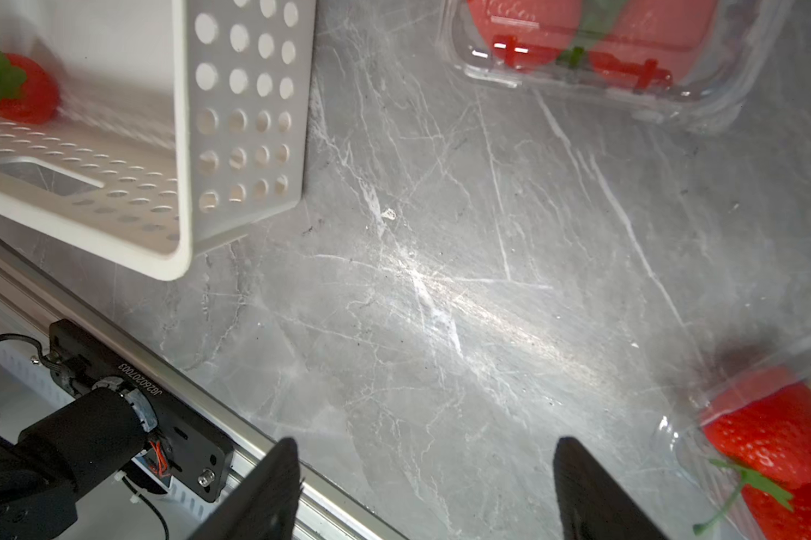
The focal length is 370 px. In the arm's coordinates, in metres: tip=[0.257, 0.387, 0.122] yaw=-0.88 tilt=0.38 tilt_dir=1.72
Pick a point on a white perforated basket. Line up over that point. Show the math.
White perforated basket: pixel (178, 105)
Where the gripper would land: (496, 299)
Offset right in the image ≈ -0.099 m
Offset up in the image ≈ 0.084 m
Image right, in the arm's axes = (cos(yaw), sin(yaw)) = (cos(-0.88), sin(-0.88)) = (0.637, -0.771)
Image up, in the arm's axes = (-sin(yaw), cos(yaw)) = (0.771, 0.637)
Move = offset right * image right + offset up * image up = -0.099 * (0.637, -0.771) + 0.084 * (0.771, 0.637) = (0.002, 0.130) m
New position = tip + move = (0.257, 0.387) + (0.002, 0.130) = (0.259, 0.517) m
Distance to move = sqrt(0.002^2 + 0.130^2) = 0.130 m
Lined up already (within 0.02 m)? 0.130 >= 0.02, so no
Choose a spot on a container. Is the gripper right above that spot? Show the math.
Container: pixel (661, 47)
Where the gripper would land: (496, 299)
Offset right in the image ≈ 0.052 m
Offset up in the image ≈ 0.100 m
Image right, in the arm's axes = (cos(yaw), sin(yaw)) = (cos(-0.88), sin(-0.88)) = (0.637, -0.771)
Image up, in the arm's axes = (-sin(yaw), cos(yaw)) = (0.771, 0.637)
Move = offset right * image right + offset up * image up = 0.052 * (0.637, -0.771) + 0.100 * (0.771, 0.637) = (0.110, 0.024) m
New position = tip + move = (0.257, 0.387) + (0.110, 0.024) = (0.367, 0.411) m
Distance to move = sqrt(0.110^2 + 0.024^2) = 0.113 m
Lined up (within 0.02 m)? 0.113 >= 0.02, so no
